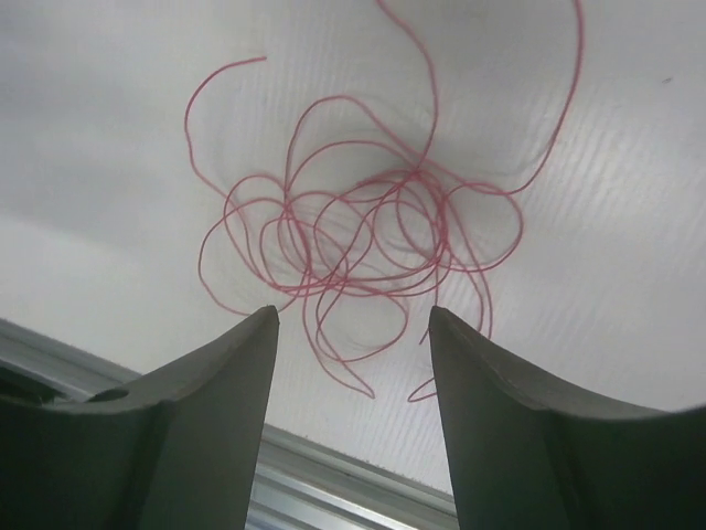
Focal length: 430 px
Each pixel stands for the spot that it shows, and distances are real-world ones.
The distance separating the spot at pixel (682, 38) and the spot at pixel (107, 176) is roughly three hundred seven millimetres.
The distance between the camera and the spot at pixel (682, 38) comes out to one hundred seventy-eight millimetres.
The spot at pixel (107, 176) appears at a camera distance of two hundred sixty-nine millimetres.
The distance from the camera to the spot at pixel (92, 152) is two hundred sixty-six millimetres.
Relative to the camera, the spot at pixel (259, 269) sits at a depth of two hundred sixty-five millimetres.
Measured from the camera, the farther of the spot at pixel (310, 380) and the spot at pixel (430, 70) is the spot at pixel (310, 380).
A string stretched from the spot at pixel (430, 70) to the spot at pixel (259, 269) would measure one hundred forty-eight millimetres.
